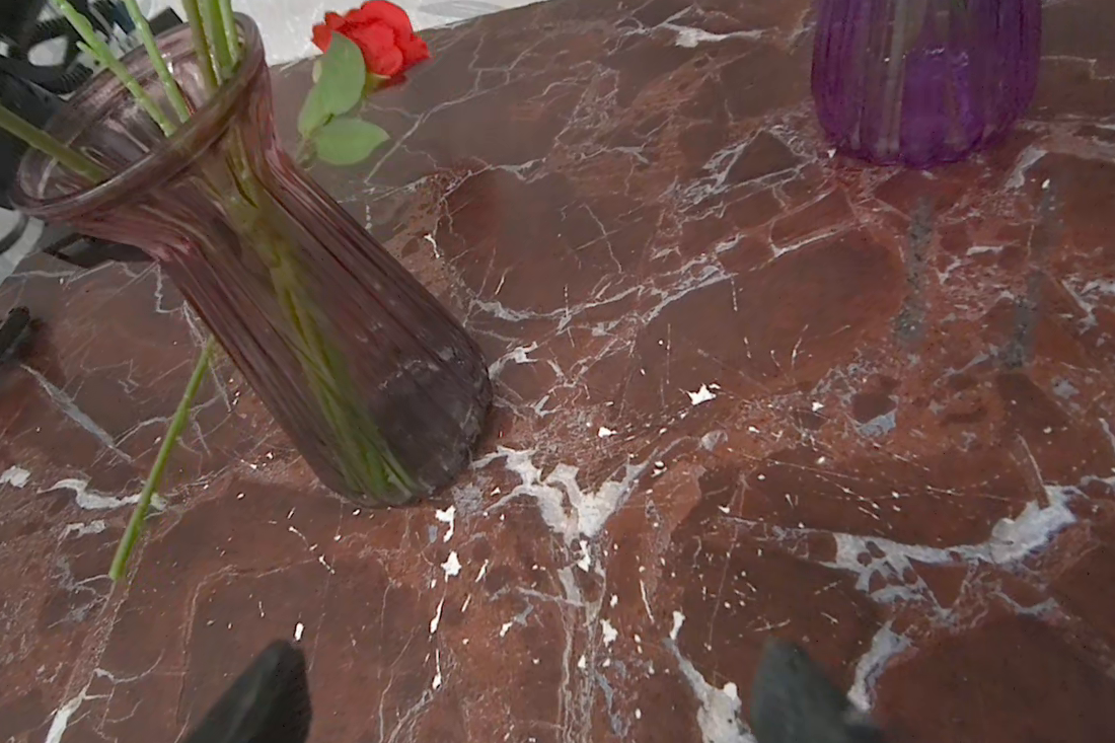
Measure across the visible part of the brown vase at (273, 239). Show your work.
Physical span ≈ 21.8 cm
Edges: (96, 78), (480, 427)
Span in the image = √((480 − 96)² + (427 − 78)²) = 519 px
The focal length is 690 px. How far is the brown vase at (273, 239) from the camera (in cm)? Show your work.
Distance from the camera = focal length × physical span / span in the image = 690 × 21.8 / 519 = 29.0 cm
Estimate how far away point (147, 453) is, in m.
0.457
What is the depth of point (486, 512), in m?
0.340
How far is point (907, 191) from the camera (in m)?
0.366
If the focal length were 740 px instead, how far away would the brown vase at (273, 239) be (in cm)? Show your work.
Distance from the camera = focal length × physical span / span in the image = 740 × 21.8 / 519 = 31.1 cm
